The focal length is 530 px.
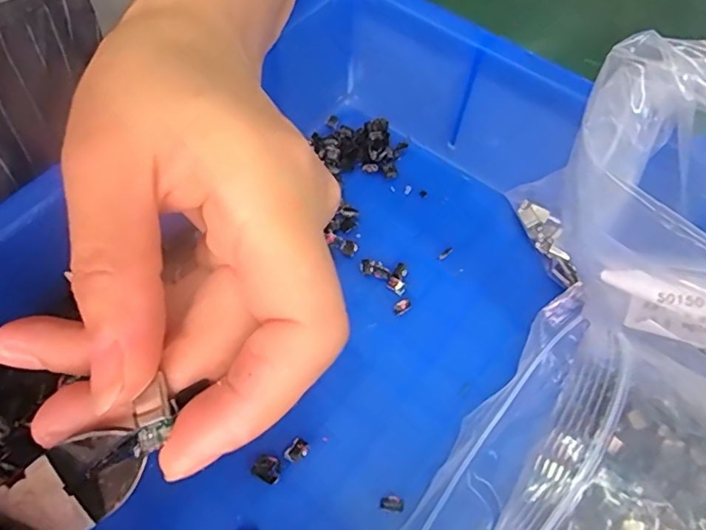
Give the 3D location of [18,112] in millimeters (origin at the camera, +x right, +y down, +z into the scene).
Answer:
(-135, -62, 215)

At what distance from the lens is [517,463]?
214 mm

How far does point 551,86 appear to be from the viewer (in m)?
0.237

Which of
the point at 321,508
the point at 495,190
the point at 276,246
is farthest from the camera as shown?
the point at 495,190

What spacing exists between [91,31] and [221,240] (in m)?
0.172

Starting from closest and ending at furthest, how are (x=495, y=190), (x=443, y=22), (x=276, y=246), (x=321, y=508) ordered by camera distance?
(x=276, y=246) < (x=321, y=508) < (x=443, y=22) < (x=495, y=190)

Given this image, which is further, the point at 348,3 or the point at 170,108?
the point at 348,3

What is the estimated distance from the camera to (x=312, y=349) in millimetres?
106

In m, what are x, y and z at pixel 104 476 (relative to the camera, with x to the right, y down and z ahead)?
(-0.055, 0.047, 0.118)

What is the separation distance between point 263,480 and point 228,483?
0.014 m

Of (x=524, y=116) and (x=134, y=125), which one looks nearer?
(x=134, y=125)

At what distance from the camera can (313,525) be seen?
20.5cm

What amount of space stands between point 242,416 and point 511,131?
0.697 feet

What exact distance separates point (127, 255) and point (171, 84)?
41 mm

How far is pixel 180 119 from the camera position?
0.120 m

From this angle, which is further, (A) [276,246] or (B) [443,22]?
(B) [443,22]

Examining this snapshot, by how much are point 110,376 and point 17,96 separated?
0.158m

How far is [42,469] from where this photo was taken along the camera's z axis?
0.113 metres

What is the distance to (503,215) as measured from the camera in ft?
0.932

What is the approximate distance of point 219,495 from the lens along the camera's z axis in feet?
0.678

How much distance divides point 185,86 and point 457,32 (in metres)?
0.168

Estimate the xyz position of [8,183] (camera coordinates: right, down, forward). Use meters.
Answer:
(-0.145, -0.034, 0.224)

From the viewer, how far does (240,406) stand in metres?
0.106
